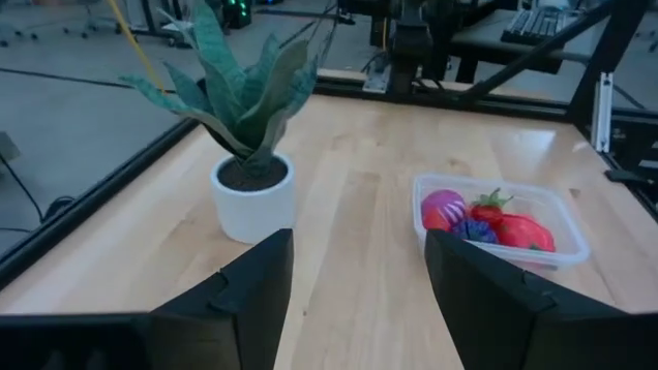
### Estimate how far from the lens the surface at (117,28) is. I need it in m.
The depth is 3.92 metres.

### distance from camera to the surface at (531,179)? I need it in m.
It's 0.51 metres away.

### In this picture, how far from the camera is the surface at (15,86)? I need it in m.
Depth: 2.73 metres.

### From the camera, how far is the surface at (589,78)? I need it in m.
About 0.63 metres from the camera.

